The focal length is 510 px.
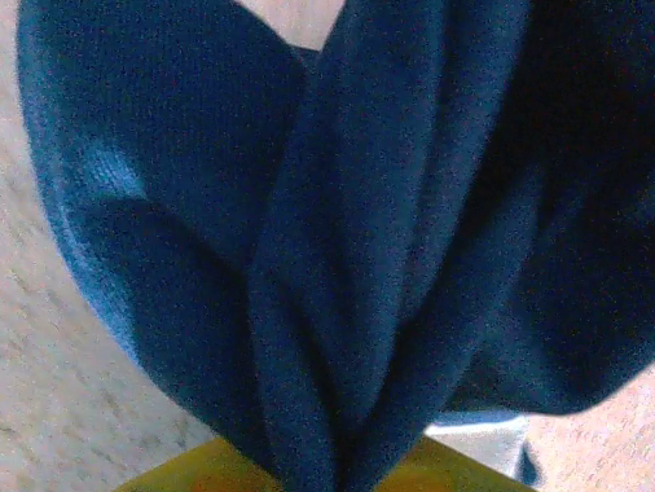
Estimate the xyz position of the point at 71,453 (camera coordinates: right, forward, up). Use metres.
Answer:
(-0.076, 0.146, -0.062)

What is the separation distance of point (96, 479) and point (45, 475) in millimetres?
14

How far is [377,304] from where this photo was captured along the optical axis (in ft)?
0.23

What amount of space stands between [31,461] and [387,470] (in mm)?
123

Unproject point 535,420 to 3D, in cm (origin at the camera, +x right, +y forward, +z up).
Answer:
(10.4, 25.0, -8.7)

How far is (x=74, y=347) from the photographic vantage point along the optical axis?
0.473ft

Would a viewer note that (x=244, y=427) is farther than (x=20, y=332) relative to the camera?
No

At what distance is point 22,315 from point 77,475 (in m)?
0.05

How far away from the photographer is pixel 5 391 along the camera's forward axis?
136 mm

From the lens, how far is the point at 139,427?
155 mm

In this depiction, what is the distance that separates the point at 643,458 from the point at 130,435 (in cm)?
30.3

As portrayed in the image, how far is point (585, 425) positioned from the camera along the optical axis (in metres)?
0.27

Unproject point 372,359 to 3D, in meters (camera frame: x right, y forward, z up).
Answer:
(0.006, 0.069, -0.015)

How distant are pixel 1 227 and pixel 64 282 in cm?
2.2

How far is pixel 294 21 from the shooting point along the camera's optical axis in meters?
0.17

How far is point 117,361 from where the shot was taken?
0.15m

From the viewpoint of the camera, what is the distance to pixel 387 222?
0.236 ft

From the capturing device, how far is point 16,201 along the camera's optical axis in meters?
0.13

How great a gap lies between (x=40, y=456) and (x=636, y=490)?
32.6 cm
